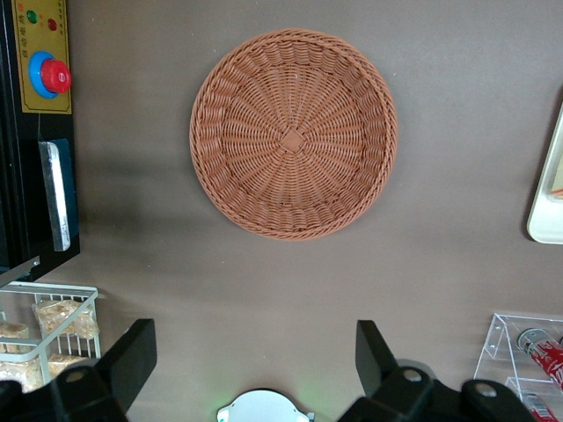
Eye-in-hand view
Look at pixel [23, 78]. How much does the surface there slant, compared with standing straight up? 2 degrees
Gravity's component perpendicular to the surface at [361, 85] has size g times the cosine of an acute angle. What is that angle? 63 degrees
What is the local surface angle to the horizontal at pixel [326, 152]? 2 degrees
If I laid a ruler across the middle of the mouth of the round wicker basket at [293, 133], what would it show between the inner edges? 27.3 centimeters
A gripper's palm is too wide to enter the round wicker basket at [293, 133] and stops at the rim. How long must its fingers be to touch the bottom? 4.3 centimeters
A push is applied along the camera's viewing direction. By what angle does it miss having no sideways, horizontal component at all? 17 degrees
